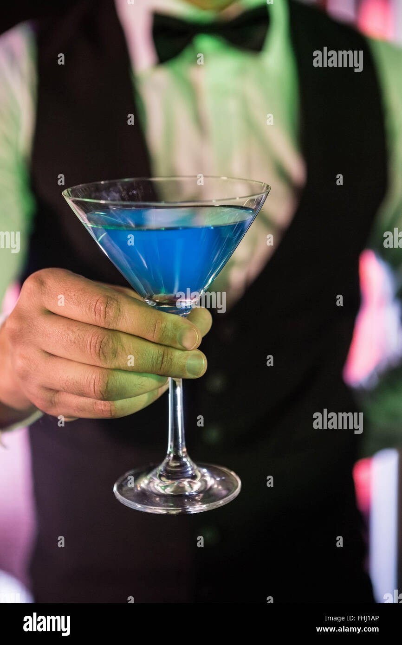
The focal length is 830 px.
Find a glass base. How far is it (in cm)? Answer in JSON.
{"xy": [177, 491], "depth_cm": 50.3}
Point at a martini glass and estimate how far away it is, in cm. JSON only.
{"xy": [171, 281], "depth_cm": 47.9}
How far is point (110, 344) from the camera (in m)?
0.481
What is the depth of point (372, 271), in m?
0.611
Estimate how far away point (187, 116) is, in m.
0.616
